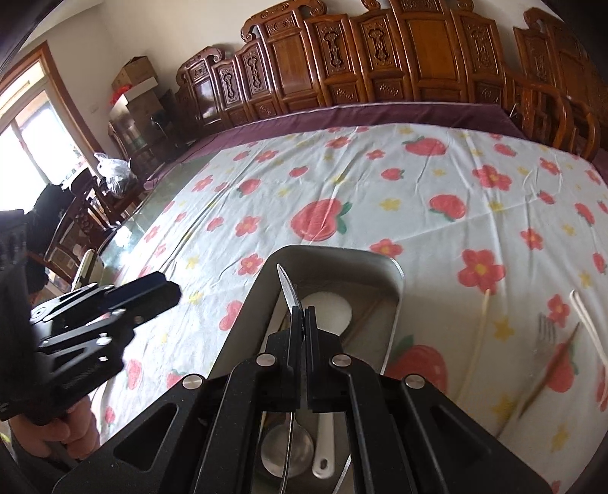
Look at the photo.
- distance camera the surface at [293, 341]
Answer in metres.
- Around 0.09 metres.
- Find the distance between the surface at [293, 93] and the camera. Answer in metres.
- Around 1.02 metres.
- distance from camera to the surface at [238, 333] in metres?
- Around 0.18 metres.
- At what distance from the camera does the surface at [428, 128] appear in metres?
- Around 0.38 metres.
- Estimate the depth separation of the surface at [381, 297] relative to the surface at [318, 345]. Answer in metres.
- Around 0.12 metres.
- How much distance separates the camera from the surface at [403, 269] in metres?
- Around 0.22 metres.
